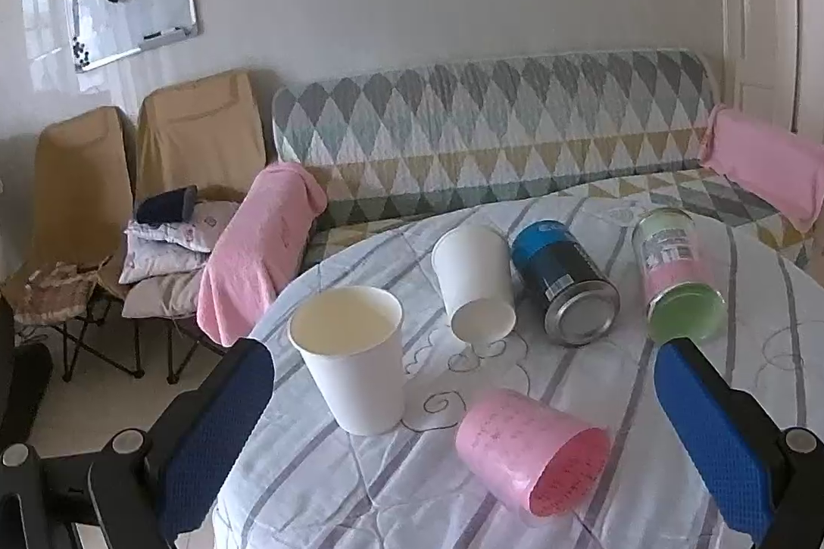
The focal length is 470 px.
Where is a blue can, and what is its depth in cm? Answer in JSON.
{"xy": [565, 280], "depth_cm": 34.1}
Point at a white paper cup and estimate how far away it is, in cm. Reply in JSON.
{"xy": [351, 356], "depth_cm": 24.7}
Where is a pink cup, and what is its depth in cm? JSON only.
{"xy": [532, 454], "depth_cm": 20.5}
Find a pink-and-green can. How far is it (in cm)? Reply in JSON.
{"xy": [675, 274], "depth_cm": 32.0}
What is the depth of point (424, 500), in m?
0.234
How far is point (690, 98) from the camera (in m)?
1.518
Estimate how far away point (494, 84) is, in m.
1.459
